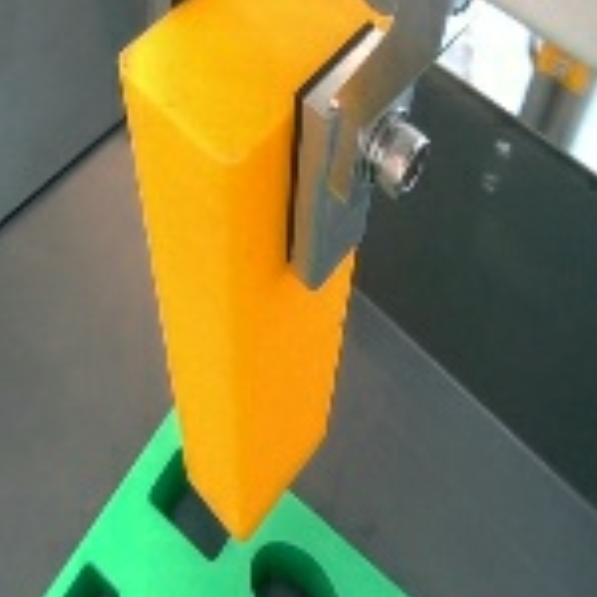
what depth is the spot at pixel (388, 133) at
About 11.3 cm
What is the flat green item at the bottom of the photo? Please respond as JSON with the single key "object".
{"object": "board with shaped holes"}
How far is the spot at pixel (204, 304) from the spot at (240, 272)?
About 1.6 cm
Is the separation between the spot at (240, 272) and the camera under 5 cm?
No
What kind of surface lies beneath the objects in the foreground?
A plain, dark grey surface
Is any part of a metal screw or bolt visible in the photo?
Yes, one is visible.
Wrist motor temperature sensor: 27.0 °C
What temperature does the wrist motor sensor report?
The wrist motor sensor reports a temperature of 27.0 °C.
